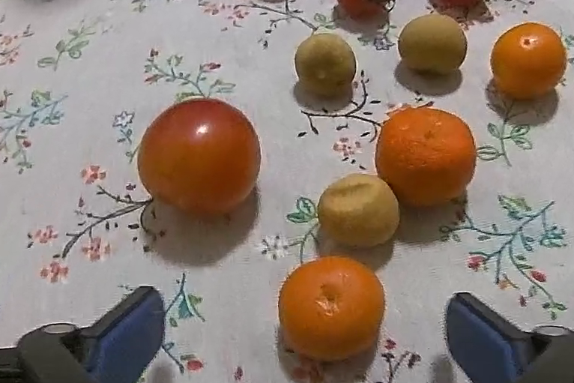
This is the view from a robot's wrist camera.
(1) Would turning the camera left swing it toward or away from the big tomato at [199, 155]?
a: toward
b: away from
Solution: a
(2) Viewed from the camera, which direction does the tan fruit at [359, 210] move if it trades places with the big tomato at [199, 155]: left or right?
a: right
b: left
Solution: b
